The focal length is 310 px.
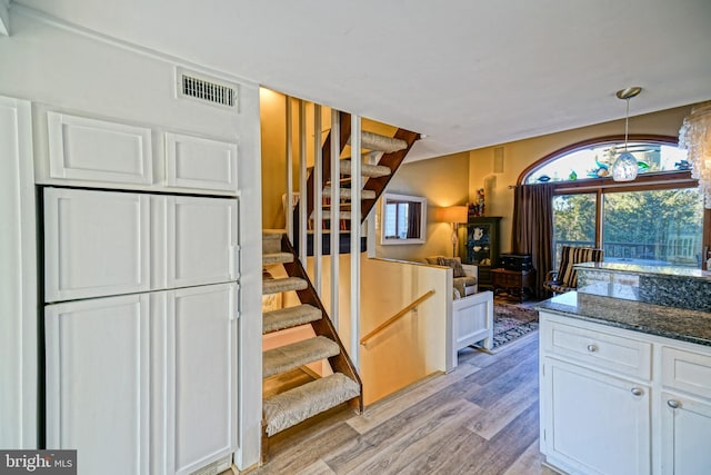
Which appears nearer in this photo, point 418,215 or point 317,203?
point 317,203

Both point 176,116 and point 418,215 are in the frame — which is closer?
point 176,116

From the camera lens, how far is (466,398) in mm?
2615

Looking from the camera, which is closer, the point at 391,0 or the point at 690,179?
the point at 391,0

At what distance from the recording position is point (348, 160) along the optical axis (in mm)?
3031

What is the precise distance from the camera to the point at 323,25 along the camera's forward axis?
131 centimetres

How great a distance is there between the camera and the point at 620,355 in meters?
1.57

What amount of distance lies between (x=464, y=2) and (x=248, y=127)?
49.9 inches

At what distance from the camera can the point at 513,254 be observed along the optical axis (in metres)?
6.41

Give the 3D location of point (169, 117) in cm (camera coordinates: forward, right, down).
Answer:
(156, -94, -61)

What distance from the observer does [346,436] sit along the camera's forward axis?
2123mm

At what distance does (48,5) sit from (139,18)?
31cm

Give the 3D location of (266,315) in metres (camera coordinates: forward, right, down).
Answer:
(2.41, -0.70, 0.61)

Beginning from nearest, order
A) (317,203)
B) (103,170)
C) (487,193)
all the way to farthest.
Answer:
1. (103,170)
2. (317,203)
3. (487,193)

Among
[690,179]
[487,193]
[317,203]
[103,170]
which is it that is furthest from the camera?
[487,193]

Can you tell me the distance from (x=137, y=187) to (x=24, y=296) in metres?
0.60

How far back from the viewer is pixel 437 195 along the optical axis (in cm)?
649

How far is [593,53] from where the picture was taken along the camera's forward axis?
60.0 inches

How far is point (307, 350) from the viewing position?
234 cm

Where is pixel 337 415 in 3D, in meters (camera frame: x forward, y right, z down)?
(2.37, -0.14, 1.37)

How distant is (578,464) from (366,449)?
1.22 m

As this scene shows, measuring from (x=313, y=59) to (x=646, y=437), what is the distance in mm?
2507

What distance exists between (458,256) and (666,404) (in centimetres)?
565
